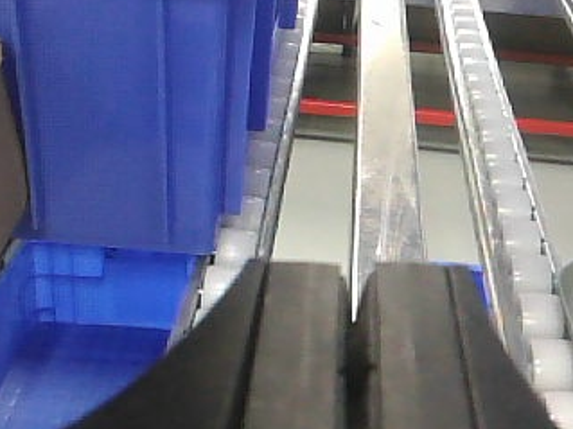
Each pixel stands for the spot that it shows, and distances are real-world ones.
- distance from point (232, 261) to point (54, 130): 12 cm
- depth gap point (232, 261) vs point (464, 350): 40 cm
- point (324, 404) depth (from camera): 9 cm
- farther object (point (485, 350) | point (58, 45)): point (58, 45)
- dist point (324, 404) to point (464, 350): 2 cm
